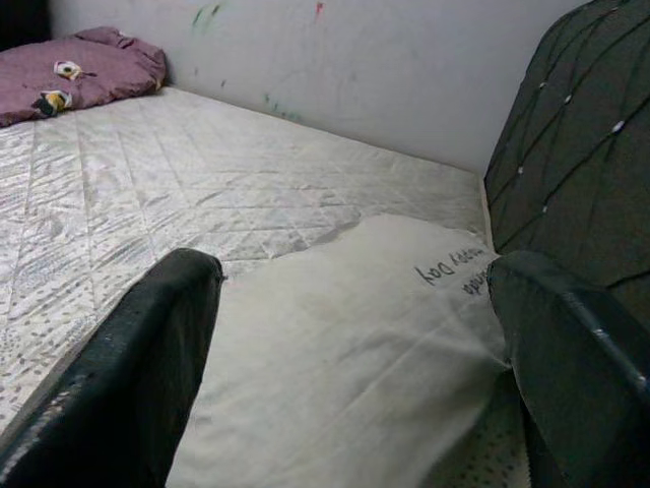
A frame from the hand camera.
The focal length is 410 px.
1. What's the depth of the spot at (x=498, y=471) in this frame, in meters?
0.469
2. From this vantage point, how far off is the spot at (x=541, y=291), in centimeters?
8.1
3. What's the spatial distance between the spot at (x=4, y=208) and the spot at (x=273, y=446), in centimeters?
70.4
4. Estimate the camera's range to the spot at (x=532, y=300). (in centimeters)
8.4
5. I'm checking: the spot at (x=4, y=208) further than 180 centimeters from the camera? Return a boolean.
false
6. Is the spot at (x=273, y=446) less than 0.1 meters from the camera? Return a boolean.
false
